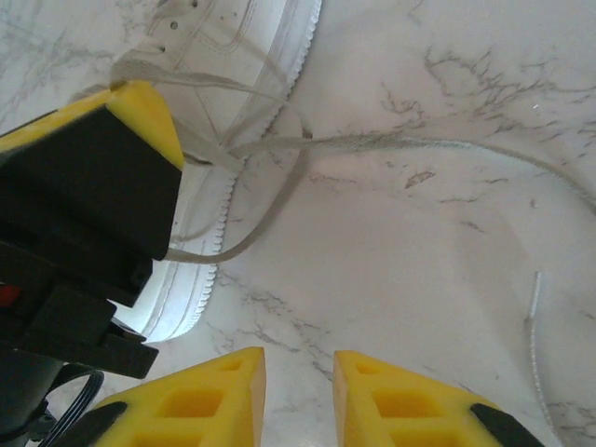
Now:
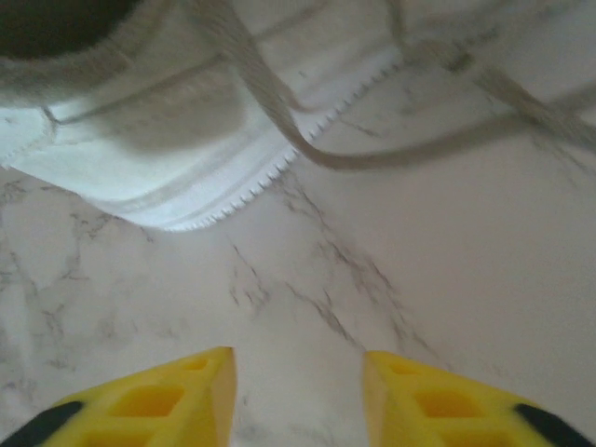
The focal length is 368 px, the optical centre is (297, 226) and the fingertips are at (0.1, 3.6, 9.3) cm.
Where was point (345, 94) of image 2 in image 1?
[218, 210]
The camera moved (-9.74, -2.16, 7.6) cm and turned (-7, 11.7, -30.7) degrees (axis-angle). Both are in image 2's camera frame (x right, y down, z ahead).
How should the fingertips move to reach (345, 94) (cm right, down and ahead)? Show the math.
Match in image 1: (218, 210)
Lens distortion: small
Corrected for the turn = (218, 210) rotated by (7, -11.7, 30.7) degrees = (170, 102)
Parallax in x = 170 - 345 = -175 px
Pixels from centre = 170 - 297 = -127 px
Depth = (focal length × move right - pixels from centre × move ahead) / parallax = (368 × (-9.74) - (-127) × 7.6) / (-175) = (-3584.32 - (-965.2)) / (-175) = -2619.12 / (-175) = 15.0 cm
Right of the camera = (x - centre x) × depth / focal length = (345 - 297) × 15.0 / 368 = 2.0 cm
Down from the camera = (y - centre y) × depth / focal length = (94 - 226) × 15.0 / 368 = -5.4 cm
Offset = (right, down, depth) - fingertips = (2.0, -5.4, 15.0) - (0.1, 3.6, 9.3) = (1.9, -9.0, 5.7) cm
Between the fingers? no
